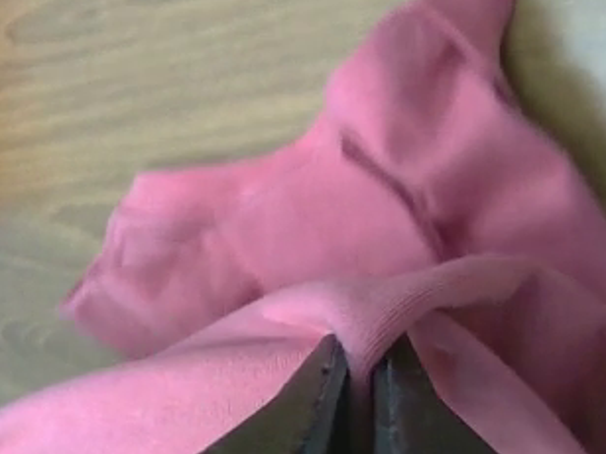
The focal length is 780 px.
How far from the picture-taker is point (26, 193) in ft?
1.42

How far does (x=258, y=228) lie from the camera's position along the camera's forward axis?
0.890 feet

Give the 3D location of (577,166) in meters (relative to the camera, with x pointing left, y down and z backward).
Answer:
(-0.072, -0.016, -0.197)

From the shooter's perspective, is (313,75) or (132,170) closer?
(313,75)

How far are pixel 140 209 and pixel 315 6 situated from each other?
125mm

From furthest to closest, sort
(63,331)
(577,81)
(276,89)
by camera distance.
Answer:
(63,331) → (276,89) → (577,81)

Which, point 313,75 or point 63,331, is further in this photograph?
point 63,331

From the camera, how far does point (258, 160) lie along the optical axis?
28.3 centimetres

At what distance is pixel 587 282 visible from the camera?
18.9 cm

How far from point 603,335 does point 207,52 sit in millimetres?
181

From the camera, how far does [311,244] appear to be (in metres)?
0.25

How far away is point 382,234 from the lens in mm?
228

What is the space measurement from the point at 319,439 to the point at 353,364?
3.0 centimetres

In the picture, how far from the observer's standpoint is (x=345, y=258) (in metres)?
0.24

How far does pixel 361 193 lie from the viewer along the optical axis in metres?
0.23

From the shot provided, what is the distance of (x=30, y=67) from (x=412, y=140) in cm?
25.1

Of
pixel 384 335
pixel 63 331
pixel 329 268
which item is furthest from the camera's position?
pixel 63 331

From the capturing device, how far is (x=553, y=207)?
7.54 inches

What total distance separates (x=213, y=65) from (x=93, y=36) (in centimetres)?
8.2

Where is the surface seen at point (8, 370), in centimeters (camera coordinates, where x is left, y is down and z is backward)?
(18.4, 9.1, -51.0)

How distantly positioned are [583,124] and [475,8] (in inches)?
1.62

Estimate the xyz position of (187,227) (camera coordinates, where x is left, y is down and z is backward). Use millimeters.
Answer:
(44, 0, -310)

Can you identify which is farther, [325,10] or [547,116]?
[325,10]
